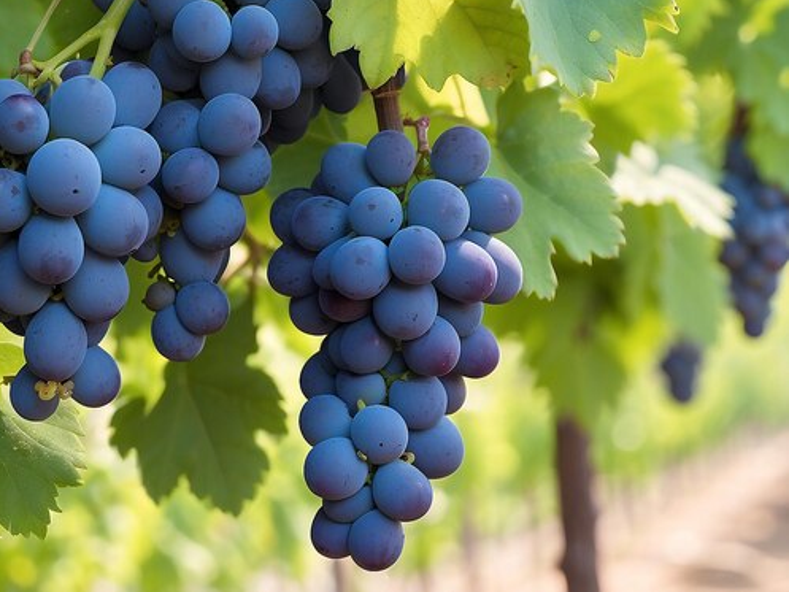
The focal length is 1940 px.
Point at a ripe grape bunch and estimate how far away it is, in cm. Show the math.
Location: (392, 322)
Edges: (361, 564), (424, 119)
Apparent size = sqrt((424 - 361)^2 + (564 - 119)^2) = 449 px
Actual size: about 13.0 cm
Distance = focal length * actual size / apparent size = 1940 * 13.0 / 449 = 56.2 cm
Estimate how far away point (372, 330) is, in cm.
56.0
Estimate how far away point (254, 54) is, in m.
0.563
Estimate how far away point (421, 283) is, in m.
0.548
